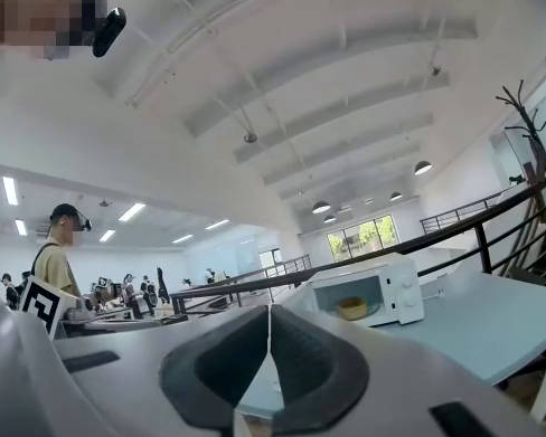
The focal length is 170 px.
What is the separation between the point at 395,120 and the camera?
3471 mm

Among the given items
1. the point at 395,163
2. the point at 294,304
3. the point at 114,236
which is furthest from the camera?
the point at 395,163

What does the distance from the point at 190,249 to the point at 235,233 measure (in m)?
1.749

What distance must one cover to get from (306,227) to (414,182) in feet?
13.615

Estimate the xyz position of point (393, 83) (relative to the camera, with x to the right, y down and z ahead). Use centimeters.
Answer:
(249.7, -281.0, 251.8)

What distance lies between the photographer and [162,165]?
2.048 metres

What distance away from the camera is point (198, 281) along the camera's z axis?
4.883 m

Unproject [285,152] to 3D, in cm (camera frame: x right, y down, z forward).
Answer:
(33.2, -169.2, 416.9)

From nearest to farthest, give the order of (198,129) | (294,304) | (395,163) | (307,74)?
(294,304) < (307,74) < (198,129) < (395,163)

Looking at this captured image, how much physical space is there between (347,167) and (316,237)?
2.501 metres

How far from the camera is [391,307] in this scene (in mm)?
551

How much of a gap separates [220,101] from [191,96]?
2.423 feet

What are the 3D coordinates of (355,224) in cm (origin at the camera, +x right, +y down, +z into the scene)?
(271.8, 17.8, 528.3)

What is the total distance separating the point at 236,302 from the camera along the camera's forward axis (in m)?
2.968

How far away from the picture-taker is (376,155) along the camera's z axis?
4.654 metres

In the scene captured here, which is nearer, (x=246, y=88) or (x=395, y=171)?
(x=246, y=88)

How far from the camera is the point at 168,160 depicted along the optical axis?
216.7 cm

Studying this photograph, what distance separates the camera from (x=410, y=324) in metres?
0.481

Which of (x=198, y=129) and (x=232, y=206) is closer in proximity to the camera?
(x=198, y=129)

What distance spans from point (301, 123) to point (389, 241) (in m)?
4.544

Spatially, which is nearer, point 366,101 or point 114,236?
point 366,101

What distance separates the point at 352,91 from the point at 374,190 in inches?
137.50

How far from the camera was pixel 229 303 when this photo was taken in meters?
2.897
